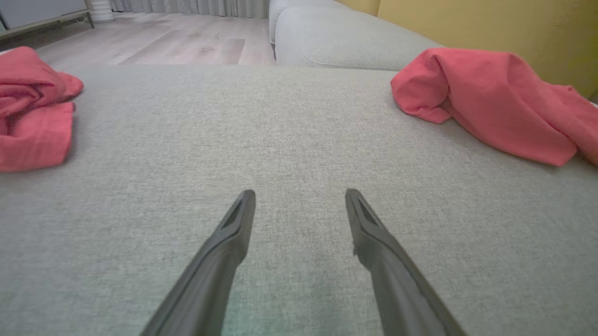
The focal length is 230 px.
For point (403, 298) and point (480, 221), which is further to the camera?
point (480, 221)

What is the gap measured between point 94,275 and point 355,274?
13.5cm

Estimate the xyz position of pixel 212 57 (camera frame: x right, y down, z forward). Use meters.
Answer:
(-0.600, -0.841, 1.563)

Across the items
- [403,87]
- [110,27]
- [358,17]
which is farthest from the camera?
[110,27]

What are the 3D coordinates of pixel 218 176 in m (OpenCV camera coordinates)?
(-0.057, -0.002, 0.160)

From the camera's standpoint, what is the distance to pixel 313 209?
0.485ft

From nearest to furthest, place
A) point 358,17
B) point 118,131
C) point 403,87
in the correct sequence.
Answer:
1. point 118,131
2. point 403,87
3. point 358,17

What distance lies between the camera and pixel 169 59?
1489 mm

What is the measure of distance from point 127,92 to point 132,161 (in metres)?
0.137

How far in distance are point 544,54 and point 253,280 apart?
2.846 ft

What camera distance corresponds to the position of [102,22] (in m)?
2.208

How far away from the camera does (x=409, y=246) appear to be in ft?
0.452

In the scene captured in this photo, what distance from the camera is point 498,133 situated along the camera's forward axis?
199 mm

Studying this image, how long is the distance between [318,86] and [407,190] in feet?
0.602

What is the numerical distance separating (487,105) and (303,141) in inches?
6.33

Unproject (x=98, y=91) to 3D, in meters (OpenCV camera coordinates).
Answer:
(-0.227, -0.099, 0.247)

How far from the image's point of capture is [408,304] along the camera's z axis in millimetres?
59

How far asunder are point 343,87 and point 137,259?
0.890 ft

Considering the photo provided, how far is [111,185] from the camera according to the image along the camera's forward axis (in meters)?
0.148

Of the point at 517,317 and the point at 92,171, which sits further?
the point at 92,171

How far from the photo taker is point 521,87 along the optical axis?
0.632 ft

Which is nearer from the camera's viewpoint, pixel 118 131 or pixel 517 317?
pixel 517 317

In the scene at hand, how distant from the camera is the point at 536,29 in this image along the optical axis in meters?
0.538
